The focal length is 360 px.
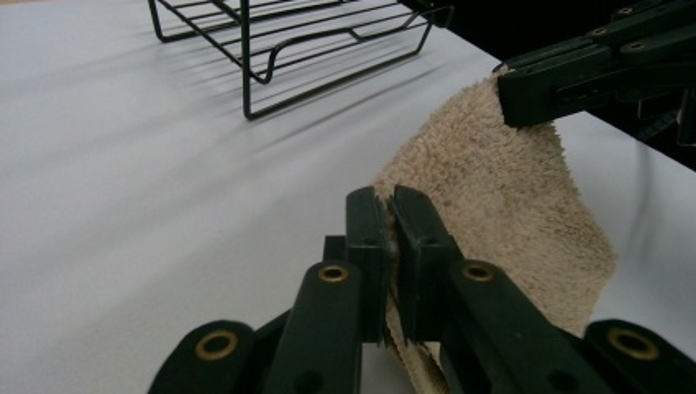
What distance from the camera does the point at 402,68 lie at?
0.317 m

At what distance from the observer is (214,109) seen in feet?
0.751

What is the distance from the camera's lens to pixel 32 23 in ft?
0.799

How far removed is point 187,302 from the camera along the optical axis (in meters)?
0.149

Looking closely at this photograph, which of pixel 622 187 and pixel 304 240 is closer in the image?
pixel 304 240

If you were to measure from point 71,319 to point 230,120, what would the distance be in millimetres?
135

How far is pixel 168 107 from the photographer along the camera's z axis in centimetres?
22.1

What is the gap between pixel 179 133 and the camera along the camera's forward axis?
209mm

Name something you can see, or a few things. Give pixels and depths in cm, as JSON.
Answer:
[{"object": "towel", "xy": [501, 197], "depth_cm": 13.4}]

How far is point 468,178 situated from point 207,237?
0.398ft

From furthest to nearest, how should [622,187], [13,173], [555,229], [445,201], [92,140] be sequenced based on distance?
[622,187] > [92,140] > [13,173] > [555,229] > [445,201]

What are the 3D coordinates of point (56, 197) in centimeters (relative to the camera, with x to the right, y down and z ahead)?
(-13.7, 0.0, 16.6)

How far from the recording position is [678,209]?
0.267 meters

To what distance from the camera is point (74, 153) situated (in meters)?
0.184

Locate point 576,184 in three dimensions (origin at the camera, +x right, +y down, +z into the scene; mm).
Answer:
(168, -9, 261)

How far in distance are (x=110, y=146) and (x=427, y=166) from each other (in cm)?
17.2

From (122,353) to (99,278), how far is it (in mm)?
35

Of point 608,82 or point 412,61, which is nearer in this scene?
point 608,82
